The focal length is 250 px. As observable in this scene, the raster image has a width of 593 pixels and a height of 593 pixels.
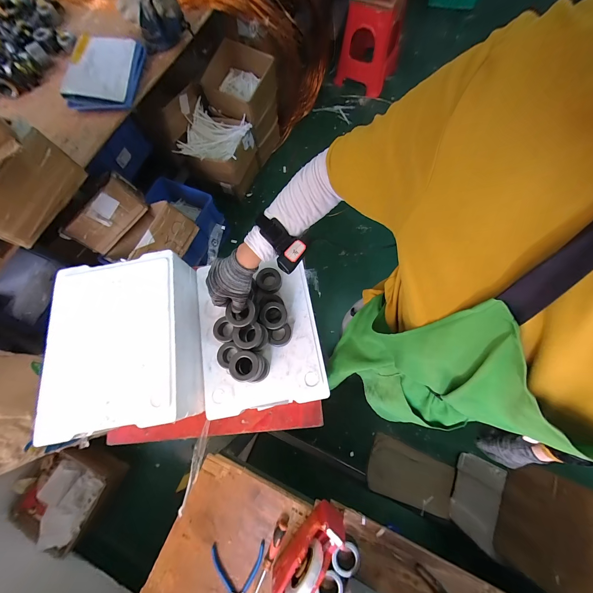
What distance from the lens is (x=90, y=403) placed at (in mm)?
497

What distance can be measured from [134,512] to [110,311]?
118.0 cm

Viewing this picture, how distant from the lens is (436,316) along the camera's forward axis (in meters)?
0.26

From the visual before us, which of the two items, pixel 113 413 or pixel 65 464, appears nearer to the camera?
pixel 113 413

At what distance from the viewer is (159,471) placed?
4.053 ft

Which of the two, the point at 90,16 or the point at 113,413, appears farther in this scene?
the point at 90,16

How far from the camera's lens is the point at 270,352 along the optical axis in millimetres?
589

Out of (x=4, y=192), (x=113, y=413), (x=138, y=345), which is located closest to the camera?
(x=113, y=413)

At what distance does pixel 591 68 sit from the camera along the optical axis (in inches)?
4.91

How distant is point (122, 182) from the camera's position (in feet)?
3.44

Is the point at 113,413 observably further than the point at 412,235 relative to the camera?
Yes

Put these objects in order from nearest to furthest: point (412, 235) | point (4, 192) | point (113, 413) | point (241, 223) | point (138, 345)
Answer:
point (412, 235), point (113, 413), point (138, 345), point (4, 192), point (241, 223)

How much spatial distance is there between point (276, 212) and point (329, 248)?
1.18 meters

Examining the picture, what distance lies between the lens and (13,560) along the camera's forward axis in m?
0.94

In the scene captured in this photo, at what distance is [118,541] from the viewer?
110.6 centimetres

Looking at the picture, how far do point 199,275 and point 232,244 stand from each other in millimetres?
953

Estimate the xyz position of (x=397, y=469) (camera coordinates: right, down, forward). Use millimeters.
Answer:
(484, 832, 1195)

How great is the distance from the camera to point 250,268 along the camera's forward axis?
1.393 feet

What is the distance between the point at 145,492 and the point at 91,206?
1.32 metres

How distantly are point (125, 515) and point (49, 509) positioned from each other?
293mm

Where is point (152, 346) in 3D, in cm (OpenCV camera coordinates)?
(-30.9, 10.8, 53.3)

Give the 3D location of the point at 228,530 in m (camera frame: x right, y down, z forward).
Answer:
(-0.177, 0.606, 0.644)

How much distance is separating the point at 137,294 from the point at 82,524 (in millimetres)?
1155
